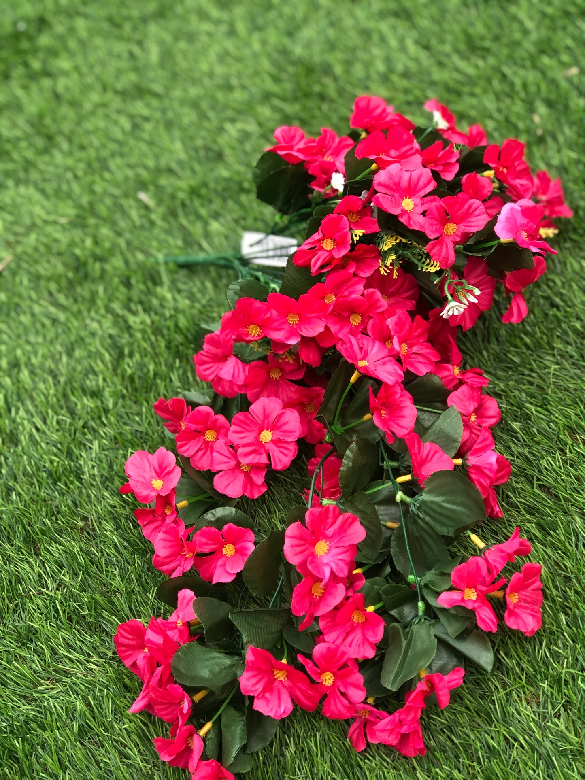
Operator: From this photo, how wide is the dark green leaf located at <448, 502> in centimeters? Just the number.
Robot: 4.7
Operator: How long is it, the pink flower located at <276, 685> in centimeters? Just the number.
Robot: 5.1
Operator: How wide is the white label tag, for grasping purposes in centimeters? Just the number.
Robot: 2.9
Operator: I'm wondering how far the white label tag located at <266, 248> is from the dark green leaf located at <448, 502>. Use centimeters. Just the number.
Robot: 32.0
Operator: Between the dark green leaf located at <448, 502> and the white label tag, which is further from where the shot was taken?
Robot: white label tag
